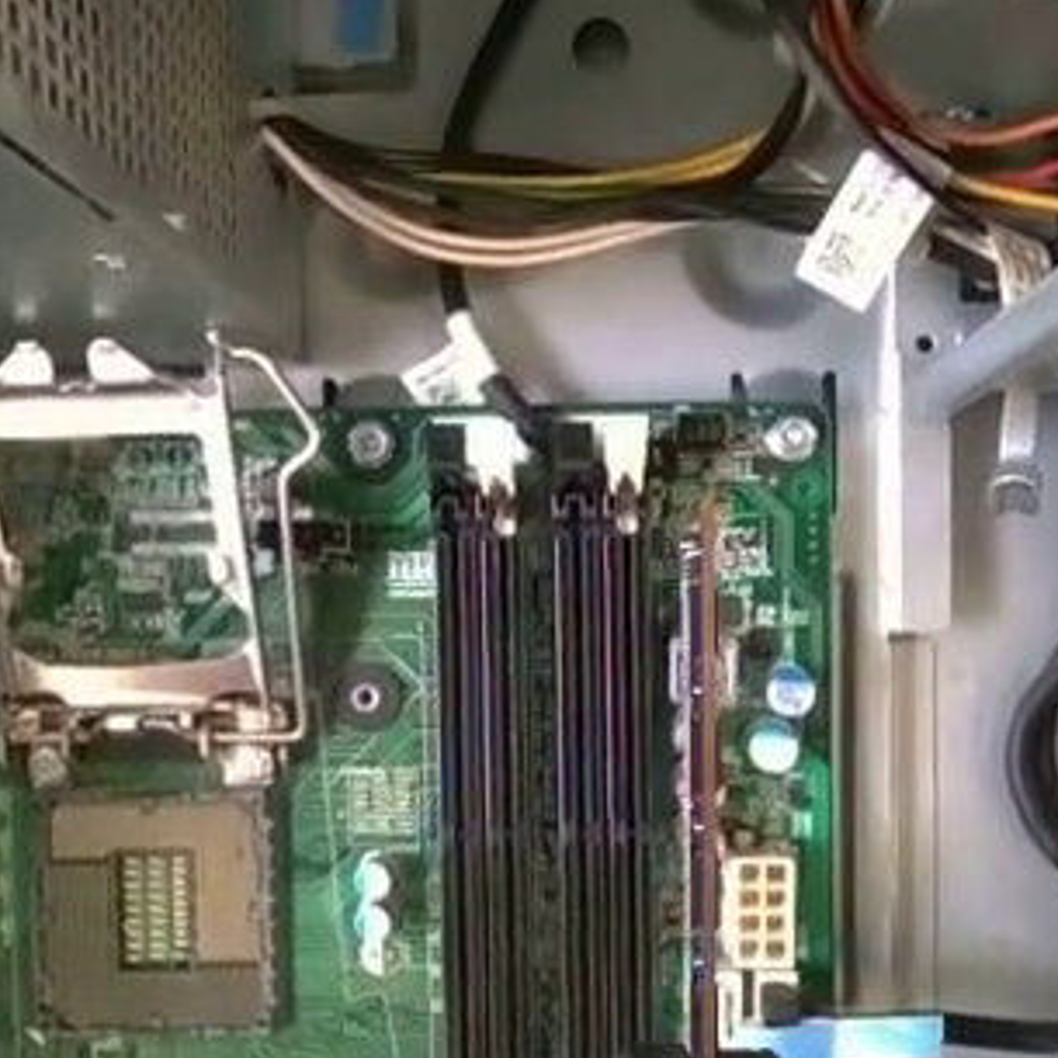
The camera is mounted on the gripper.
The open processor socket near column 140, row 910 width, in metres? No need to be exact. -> 0.04 m.
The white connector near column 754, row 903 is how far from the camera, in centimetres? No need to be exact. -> 23 cm.
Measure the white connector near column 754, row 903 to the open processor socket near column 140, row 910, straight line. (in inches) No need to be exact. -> 4 in.
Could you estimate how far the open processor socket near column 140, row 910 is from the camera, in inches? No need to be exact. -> 9 in.
